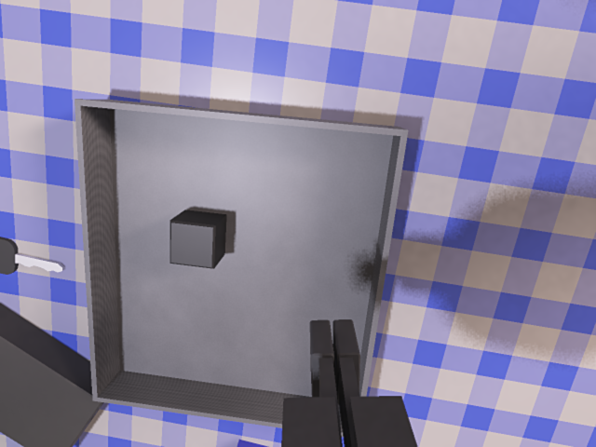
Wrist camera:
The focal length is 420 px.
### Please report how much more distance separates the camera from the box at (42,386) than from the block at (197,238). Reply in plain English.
Close to 4.4cm.

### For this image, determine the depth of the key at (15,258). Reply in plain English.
Roughly 26.7cm from the viewpoint.

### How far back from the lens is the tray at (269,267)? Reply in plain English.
It's about 25.2cm away.

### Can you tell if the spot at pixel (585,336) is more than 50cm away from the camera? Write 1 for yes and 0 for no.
0

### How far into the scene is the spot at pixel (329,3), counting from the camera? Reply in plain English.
It's about 21.2cm away.

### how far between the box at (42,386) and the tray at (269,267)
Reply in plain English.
Best guess: 16.6cm.

